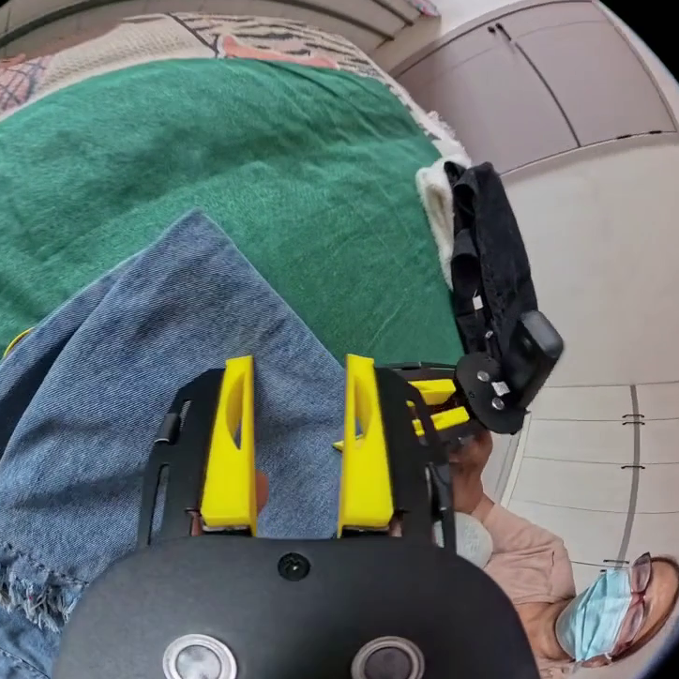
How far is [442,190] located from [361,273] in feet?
0.91

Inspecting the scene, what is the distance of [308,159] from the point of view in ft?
0.98

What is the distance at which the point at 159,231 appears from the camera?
0.569 ft

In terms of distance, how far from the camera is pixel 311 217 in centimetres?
28.7

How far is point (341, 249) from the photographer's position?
0.31 metres

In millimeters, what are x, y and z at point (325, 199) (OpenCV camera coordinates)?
(-13, -176, 309)

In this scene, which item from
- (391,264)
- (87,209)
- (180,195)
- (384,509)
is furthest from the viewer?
(391,264)

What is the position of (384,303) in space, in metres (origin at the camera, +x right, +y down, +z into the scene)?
(0.062, -0.049, 0.356)

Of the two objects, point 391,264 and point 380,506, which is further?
point 391,264

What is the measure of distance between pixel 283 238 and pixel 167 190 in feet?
0.40

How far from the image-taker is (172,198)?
0.18m

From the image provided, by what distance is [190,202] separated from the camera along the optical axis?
19.4cm

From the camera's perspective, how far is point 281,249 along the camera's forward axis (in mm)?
253

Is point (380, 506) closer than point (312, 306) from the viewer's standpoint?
Yes

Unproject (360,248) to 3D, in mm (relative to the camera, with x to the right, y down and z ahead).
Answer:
(29, -120, 338)

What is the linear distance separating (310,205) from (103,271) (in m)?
0.23

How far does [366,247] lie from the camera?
0.35 meters

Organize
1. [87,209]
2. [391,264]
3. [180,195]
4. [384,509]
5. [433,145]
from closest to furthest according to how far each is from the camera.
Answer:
1. [384,509]
2. [87,209]
3. [180,195]
4. [391,264]
5. [433,145]

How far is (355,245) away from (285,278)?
0.13 m

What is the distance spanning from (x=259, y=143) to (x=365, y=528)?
34.8cm

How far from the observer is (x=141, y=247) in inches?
6.41

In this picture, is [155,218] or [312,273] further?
[312,273]

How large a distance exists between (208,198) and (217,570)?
265 millimetres
